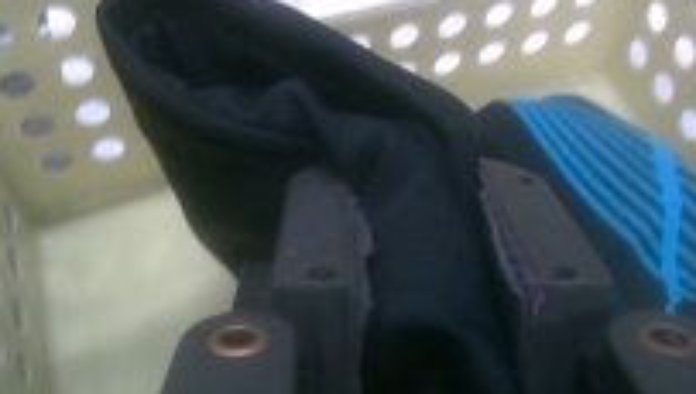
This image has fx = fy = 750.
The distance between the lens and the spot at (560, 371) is 79 millimeters.
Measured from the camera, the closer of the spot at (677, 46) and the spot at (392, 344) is the spot at (392, 344).
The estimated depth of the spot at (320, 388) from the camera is 79 millimeters.
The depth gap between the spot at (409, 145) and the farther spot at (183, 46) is 24 millimeters.
